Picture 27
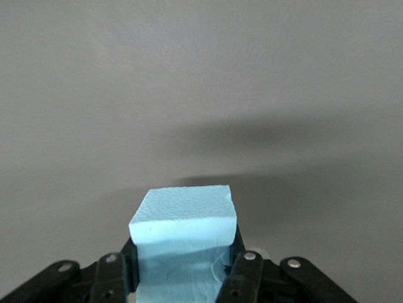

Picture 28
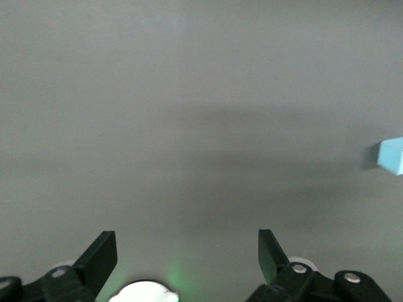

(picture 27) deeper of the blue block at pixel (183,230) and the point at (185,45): the point at (185,45)
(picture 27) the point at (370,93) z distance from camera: 21.1 centimeters
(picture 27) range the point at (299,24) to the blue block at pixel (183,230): 18.5 centimeters
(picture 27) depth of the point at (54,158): 22.8 centimeters
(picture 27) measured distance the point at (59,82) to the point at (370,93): 27.3 centimeters
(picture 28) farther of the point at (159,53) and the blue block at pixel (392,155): the blue block at pixel (392,155)
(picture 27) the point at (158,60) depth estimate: 20.7 centimeters
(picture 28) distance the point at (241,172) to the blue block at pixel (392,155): 35.2 centimeters
